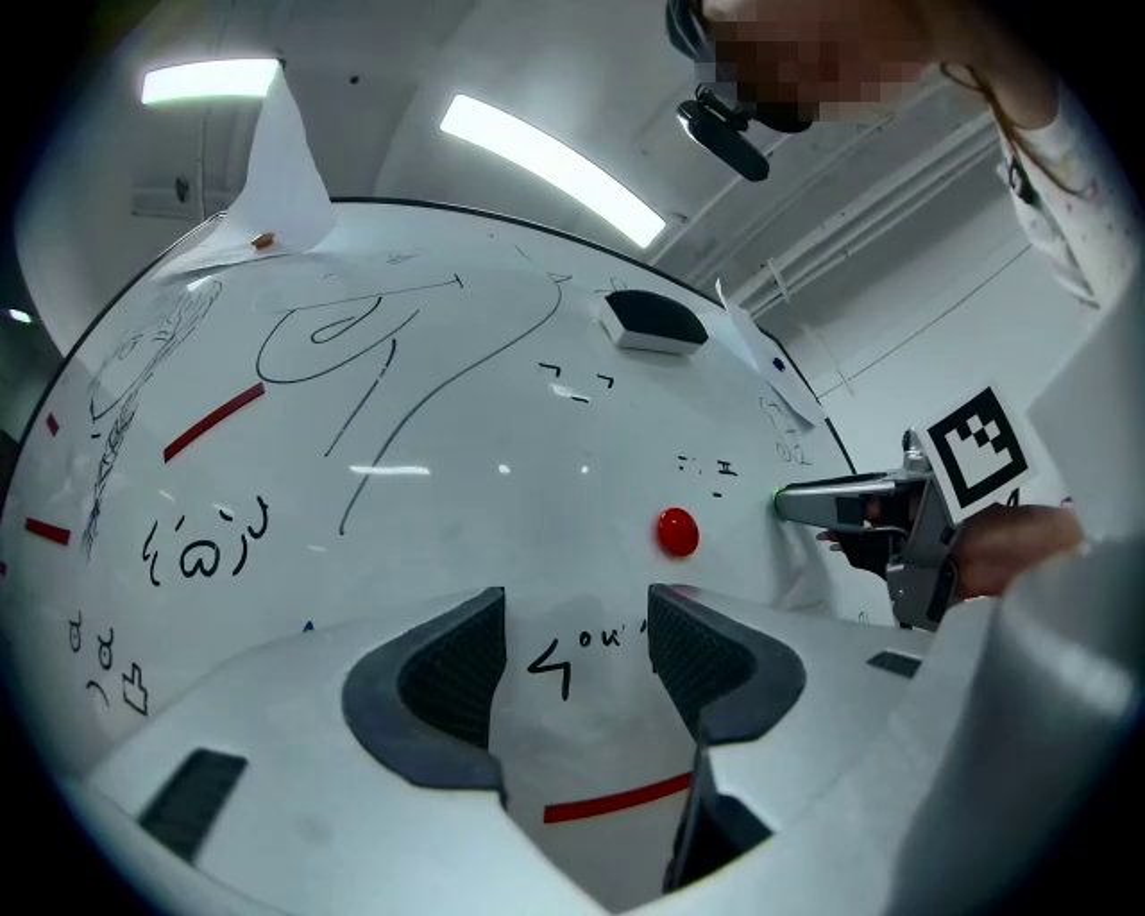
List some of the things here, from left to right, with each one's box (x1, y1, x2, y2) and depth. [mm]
whiteboard eraser: [599, 290, 708, 354], 222 mm
red round magnet: [657, 508, 700, 558], 152 mm
white paper sheet: [701, 306, 825, 428], 421 mm

